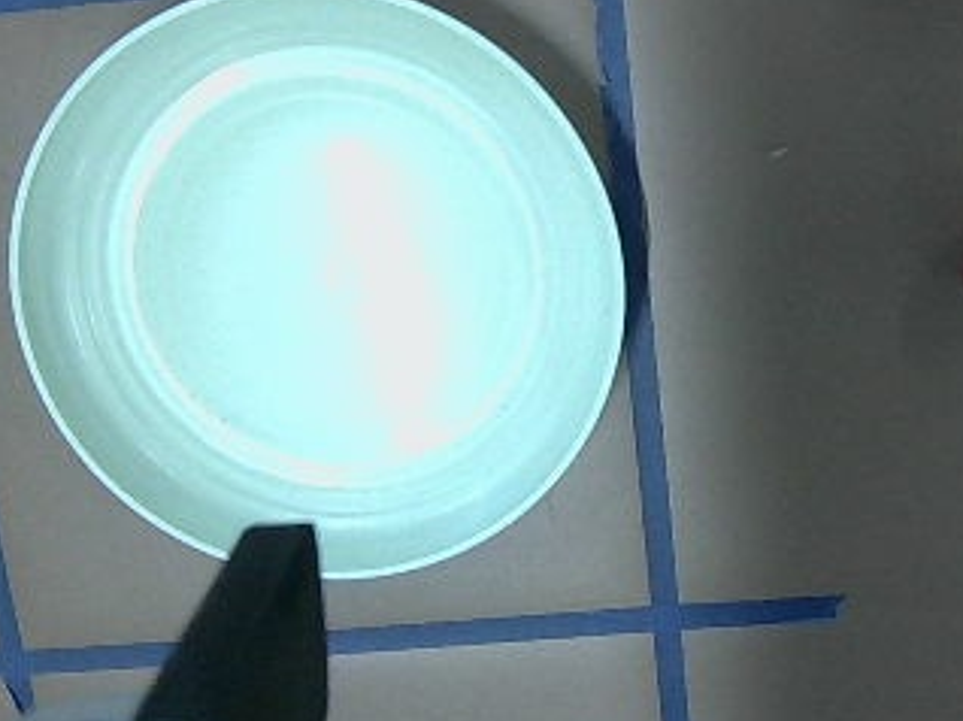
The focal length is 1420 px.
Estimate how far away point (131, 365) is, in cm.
46.8
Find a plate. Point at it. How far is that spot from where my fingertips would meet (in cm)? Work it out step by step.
Where the fingertips would meet: pixel (743, 562), depth ~ 15.9 cm
Plate: pixel (319, 268), depth ~ 46.4 cm
Ahead = object depth - fingertip depth = 46.4 - 15.9 = 30.5 cm
Right of the fingertips ~ -11.7 cm
Down from the fingertips ~ -2.2 cm
Total distance = sqrt(ahead**2 + right**2 + down**2) = sqrt(30.5**2 + (-11.7)**2 + (-2.2)**2) = 32.7 cm
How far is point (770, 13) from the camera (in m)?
0.446
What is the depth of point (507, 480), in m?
0.468
